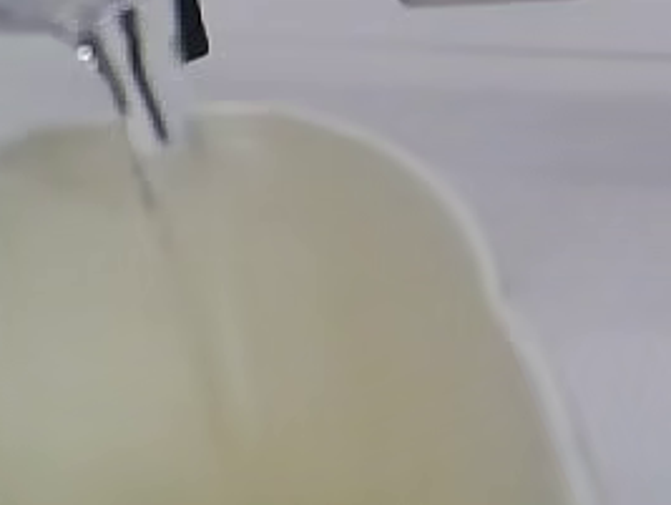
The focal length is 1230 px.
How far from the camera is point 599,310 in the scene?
0.314 m

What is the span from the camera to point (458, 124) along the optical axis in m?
0.393

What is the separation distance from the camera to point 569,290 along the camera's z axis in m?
0.321

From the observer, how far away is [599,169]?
36.8 centimetres

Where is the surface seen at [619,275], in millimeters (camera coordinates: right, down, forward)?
(72, 6, 327)

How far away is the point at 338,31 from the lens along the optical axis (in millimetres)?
451

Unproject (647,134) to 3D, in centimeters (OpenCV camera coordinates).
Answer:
(9.2, -3.5, 38.3)

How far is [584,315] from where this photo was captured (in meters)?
0.312

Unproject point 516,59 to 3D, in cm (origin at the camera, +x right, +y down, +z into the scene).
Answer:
(6.0, -6.5, 42.6)

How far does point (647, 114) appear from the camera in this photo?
393 mm

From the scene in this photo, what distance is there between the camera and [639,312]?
313 mm

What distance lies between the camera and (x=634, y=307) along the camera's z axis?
315 mm
